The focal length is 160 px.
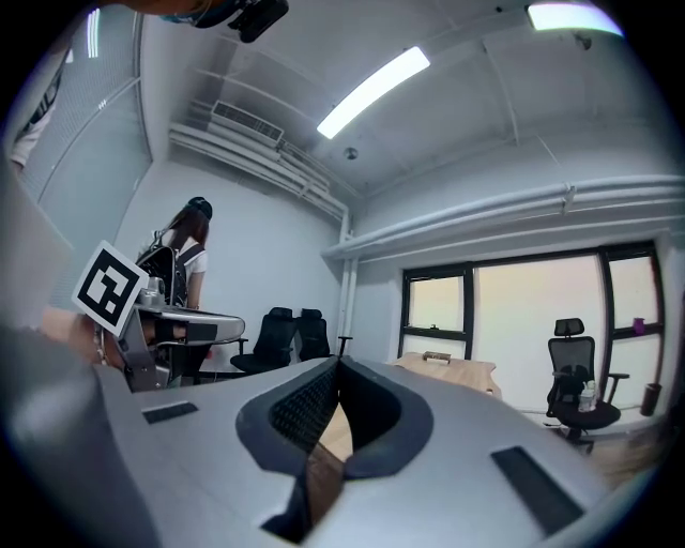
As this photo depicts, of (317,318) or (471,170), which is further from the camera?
(317,318)

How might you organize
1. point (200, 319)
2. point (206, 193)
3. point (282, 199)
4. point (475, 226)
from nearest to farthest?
1. point (200, 319)
2. point (475, 226)
3. point (206, 193)
4. point (282, 199)

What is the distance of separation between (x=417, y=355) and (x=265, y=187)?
2826 mm

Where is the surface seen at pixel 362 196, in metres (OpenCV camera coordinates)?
(0.345, -1.407, 2.593)

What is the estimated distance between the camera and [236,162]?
1.483 m

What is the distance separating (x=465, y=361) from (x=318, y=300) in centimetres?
202.5

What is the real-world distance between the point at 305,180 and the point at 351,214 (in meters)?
1.092

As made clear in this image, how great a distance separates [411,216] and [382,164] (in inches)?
36.80

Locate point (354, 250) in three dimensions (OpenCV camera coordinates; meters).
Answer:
(0.181, -0.391, 2.301)

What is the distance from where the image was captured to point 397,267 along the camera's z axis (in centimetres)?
216.1

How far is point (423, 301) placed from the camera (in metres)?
2.057

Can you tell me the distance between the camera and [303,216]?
2457 mm

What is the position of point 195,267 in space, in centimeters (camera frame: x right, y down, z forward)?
(-78.6, -5.9, 68.8)

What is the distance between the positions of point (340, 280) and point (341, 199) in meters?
1.450

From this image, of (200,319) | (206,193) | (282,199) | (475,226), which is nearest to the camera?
(200,319)

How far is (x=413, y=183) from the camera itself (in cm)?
199.0

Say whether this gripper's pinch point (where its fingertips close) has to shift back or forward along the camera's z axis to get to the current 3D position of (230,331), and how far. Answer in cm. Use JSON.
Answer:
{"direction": "forward", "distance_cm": 5.8}

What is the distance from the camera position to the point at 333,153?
1.990 metres

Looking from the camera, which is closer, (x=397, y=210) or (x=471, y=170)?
(x=471, y=170)

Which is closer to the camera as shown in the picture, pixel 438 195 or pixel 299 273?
pixel 438 195

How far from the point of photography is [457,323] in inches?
65.53

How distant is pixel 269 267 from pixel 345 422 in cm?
201.7

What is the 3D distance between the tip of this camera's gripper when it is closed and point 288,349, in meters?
1.615

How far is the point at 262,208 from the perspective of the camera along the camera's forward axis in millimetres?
2038

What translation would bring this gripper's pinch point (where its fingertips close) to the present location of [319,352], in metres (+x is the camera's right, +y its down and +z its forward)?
(-0.300, 0.957, 1.953)

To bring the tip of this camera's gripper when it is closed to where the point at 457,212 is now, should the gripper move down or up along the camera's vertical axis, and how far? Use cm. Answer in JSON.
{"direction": "up", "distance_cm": 62.0}

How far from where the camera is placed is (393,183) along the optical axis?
2.240m
